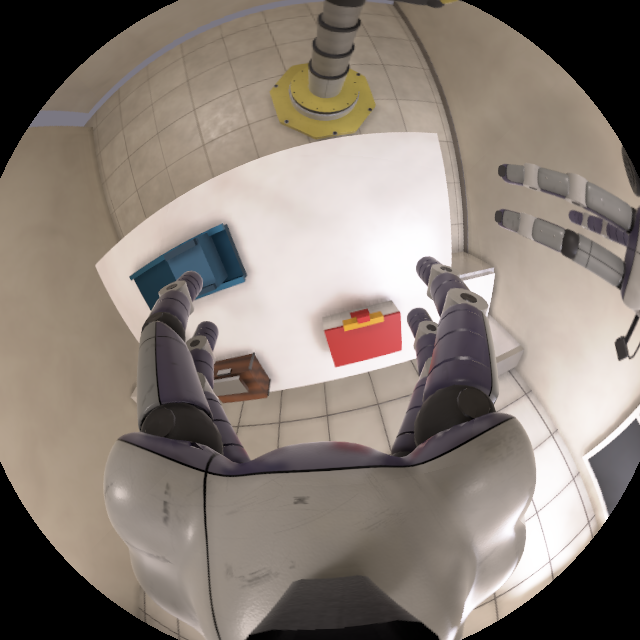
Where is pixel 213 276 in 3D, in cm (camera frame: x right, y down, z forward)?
(-22.9, -9.4, 40.8)

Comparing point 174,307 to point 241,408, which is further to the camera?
point 241,408

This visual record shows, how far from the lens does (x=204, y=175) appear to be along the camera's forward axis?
3.043 ft

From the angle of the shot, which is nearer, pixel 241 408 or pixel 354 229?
pixel 354 229

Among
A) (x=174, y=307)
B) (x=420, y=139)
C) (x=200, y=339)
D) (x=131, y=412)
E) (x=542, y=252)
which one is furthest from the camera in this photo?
(x=131, y=412)

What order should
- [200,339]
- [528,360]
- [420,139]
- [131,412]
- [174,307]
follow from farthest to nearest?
1. [131,412]
2. [528,360]
3. [420,139]
4. [200,339]
5. [174,307]

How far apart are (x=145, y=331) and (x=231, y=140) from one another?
1.35 m

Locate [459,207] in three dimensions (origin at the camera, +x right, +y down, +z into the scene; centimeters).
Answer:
(97.3, -78.5, 109.8)

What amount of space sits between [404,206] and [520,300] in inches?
40.95

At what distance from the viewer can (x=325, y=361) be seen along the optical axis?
26.53 inches

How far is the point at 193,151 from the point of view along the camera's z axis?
2.702 ft

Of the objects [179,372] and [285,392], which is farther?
[285,392]

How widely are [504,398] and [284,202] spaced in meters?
1.41

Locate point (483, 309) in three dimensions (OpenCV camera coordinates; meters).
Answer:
(0.092, -0.006, 0.093)

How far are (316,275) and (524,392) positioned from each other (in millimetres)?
1366

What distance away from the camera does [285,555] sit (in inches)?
0.67

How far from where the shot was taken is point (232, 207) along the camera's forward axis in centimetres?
40.5

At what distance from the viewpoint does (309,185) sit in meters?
0.39

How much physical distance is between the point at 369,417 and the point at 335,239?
968 mm

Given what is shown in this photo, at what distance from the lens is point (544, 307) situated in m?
0.63

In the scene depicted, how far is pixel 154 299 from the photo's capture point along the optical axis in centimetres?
48.7

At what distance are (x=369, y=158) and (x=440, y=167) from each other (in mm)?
188

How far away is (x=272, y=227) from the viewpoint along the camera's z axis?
44.1 centimetres
